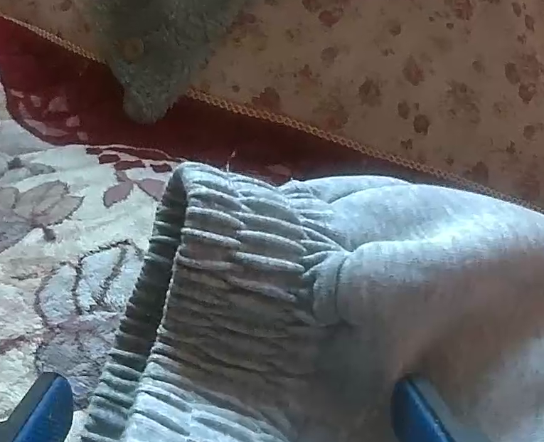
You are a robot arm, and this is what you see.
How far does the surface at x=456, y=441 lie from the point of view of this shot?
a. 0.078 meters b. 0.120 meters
a.
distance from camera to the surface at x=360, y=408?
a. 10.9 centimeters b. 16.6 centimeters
a.
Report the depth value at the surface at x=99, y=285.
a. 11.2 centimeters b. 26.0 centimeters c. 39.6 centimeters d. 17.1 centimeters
b.
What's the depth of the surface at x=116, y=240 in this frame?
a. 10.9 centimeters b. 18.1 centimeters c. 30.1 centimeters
c.
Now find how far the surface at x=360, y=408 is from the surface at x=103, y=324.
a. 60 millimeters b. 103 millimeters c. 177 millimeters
c.
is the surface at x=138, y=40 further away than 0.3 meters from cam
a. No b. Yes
b.
